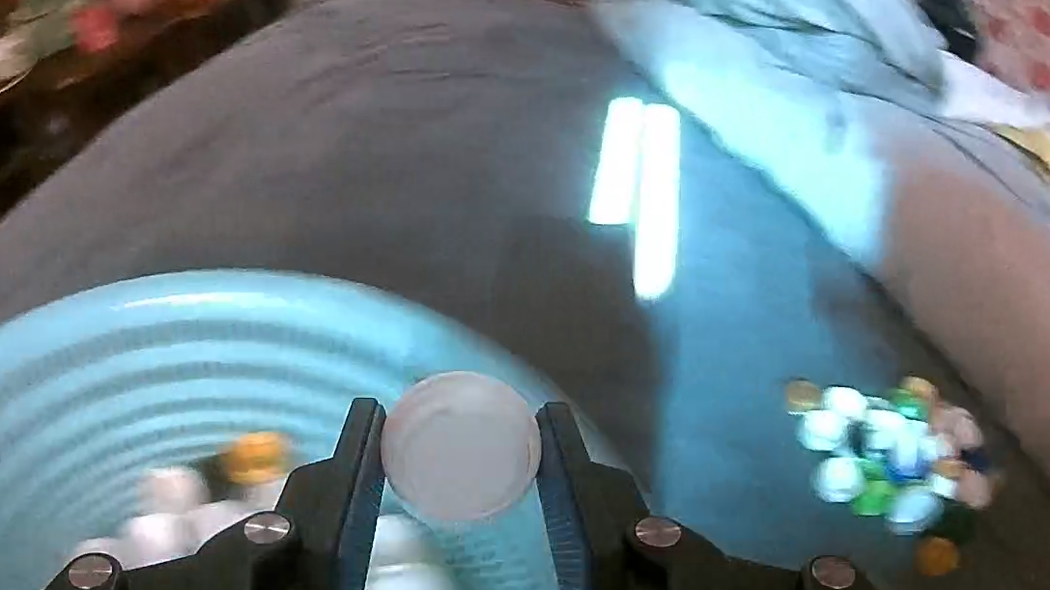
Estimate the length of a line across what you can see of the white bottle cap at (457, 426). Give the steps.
Actual span ~ 3.0 cm
Opposite edges: (452, 373), (468, 521)
Apparent span = sqrt((468 - 452)**2 + (521 - 373)**2) = 149 px
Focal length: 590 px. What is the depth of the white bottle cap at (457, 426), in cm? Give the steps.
Depth = focal length * actual span / apparent span = 590 * 3.0 / 149 = 11.9 cm
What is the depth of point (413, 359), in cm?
26.5
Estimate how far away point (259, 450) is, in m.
0.297
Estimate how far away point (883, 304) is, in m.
0.493
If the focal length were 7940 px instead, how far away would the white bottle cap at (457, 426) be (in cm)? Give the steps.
Depth = focal length * actual span / apparent span = 7940 * 3.0 / 149 = 159.9 cm
